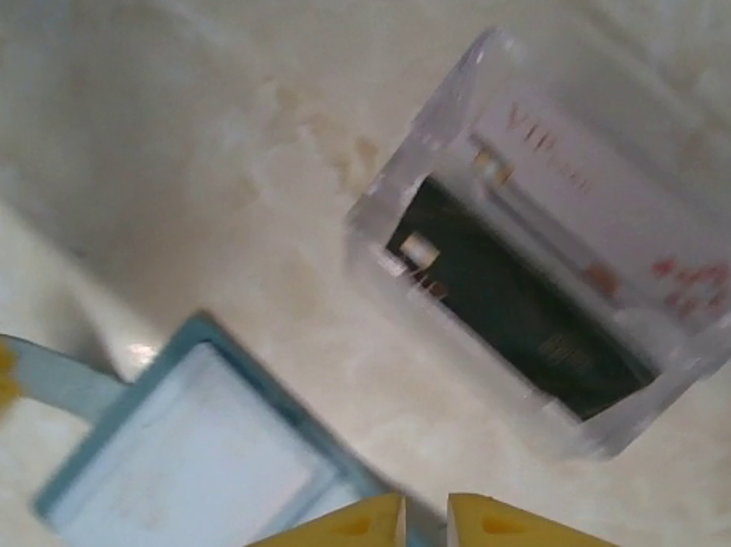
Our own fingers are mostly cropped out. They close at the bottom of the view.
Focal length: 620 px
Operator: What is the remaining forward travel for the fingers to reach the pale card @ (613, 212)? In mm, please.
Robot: 89 millimeters.
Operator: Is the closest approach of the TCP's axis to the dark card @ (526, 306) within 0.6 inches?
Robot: No.
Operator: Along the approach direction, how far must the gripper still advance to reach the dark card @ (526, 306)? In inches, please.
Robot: 3.6 inches.
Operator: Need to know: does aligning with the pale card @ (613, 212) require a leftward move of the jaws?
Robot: No.
